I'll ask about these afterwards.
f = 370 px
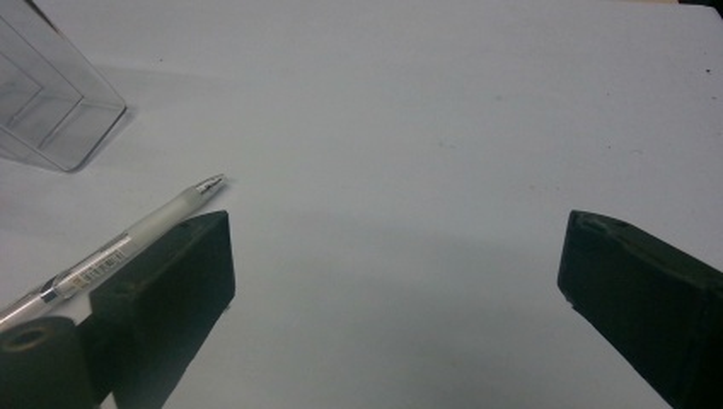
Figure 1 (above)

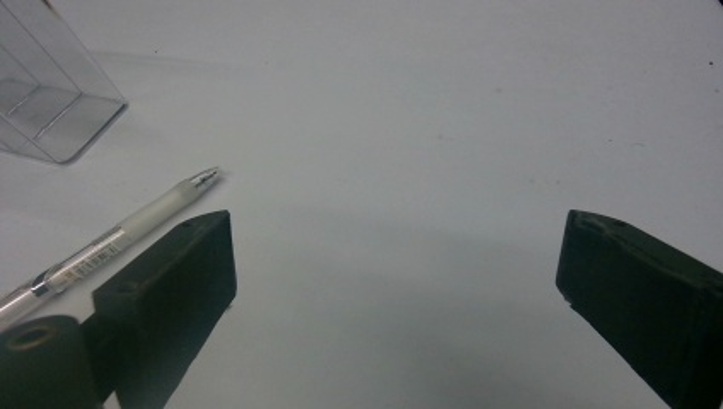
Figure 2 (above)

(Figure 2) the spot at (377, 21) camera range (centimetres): 27.5
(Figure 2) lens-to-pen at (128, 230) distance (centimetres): 17.8
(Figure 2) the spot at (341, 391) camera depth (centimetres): 13.5
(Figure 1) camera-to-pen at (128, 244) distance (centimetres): 17.9
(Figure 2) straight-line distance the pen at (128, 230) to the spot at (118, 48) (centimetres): 19.8
